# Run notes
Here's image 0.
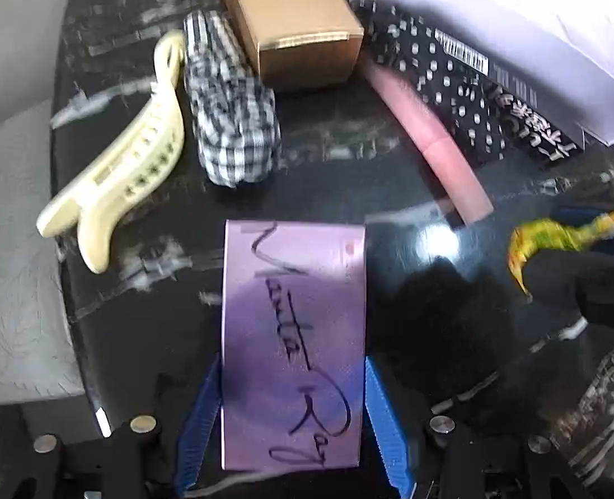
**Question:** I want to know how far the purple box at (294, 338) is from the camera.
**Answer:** I'd say 11.0 centimeters.

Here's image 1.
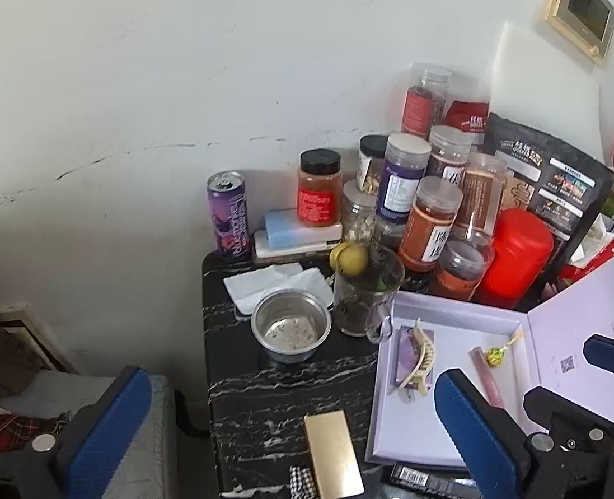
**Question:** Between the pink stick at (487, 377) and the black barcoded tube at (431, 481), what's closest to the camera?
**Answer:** Pretty sure it's the black barcoded tube.

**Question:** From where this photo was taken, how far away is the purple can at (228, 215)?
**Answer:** The camera is 48.9 centimeters from the purple can at (228, 215).

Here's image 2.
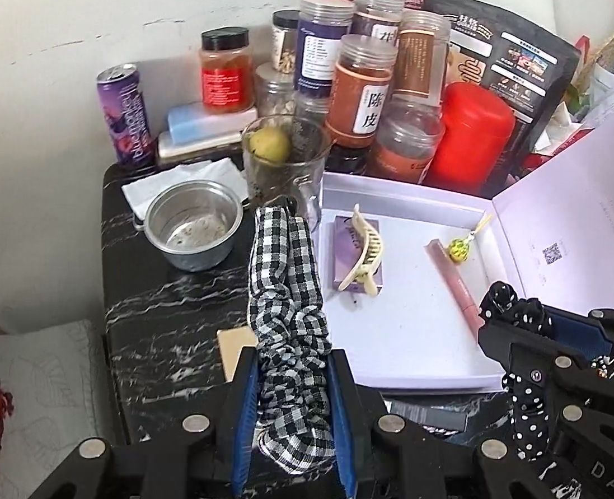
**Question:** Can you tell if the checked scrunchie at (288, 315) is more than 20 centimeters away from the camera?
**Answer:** No

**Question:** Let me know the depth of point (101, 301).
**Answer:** 66.3 centimeters from the camera.

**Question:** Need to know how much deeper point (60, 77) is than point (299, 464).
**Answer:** It's 22.2 centimeters deeper.

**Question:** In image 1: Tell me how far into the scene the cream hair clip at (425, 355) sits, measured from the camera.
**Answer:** Approximately 41.0 centimeters.

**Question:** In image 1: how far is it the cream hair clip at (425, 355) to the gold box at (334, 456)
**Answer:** ~17.6 centimeters

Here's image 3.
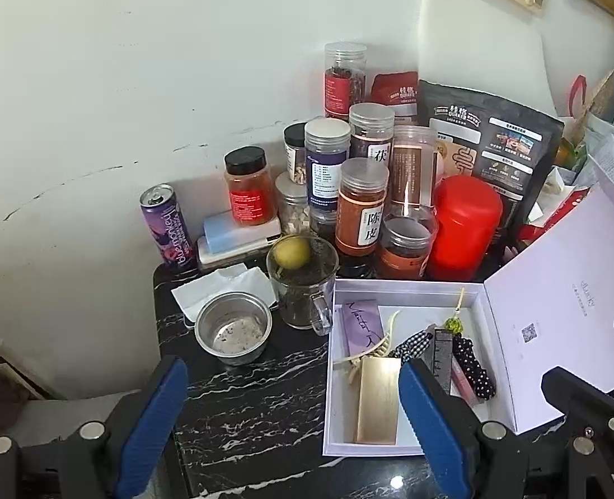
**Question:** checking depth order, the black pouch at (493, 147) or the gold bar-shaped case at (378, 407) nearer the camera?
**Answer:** the gold bar-shaped case

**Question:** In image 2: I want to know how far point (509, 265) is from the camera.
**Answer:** 33.5 centimeters.

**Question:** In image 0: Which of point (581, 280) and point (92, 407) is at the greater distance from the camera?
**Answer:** I'd go with point (92, 407).

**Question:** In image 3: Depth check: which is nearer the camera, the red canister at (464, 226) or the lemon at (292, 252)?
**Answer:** the red canister

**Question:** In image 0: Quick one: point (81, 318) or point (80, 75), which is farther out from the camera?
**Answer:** Point (80, 75) sits farther back.

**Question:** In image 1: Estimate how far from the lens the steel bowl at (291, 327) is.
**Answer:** 46.7 centimeters, roughly.

